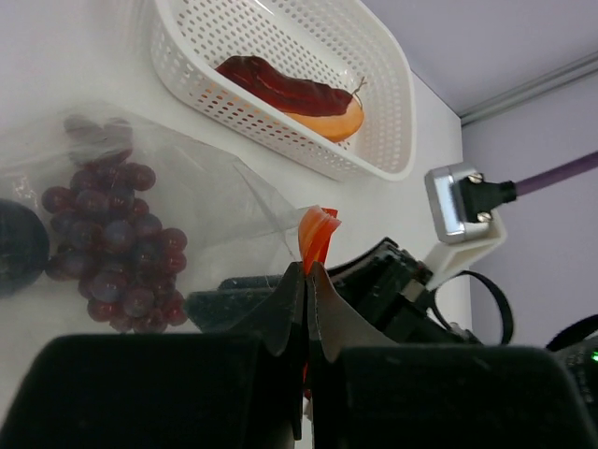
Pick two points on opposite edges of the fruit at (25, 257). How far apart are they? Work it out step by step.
Physical span: about 5.6 cm
Opposite edges: (25, 207), (25, 287)
Span in pixels = 287 - 207 = 80 px
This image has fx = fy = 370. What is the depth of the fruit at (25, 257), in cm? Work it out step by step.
Depth = focal length * physical span / span in pixels = 370 * 5.6 / 80 = 25.9 cm
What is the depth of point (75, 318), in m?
0.26
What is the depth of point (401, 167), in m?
0.47
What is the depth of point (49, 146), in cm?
28.1
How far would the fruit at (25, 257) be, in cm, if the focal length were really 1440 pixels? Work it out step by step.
Depth = focal length * physical span / span in pixels = 1440 * 5.6 / 80 = 100.8 cm
